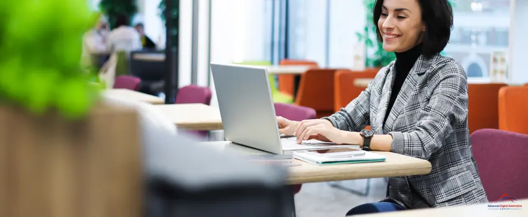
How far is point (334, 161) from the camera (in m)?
1.76
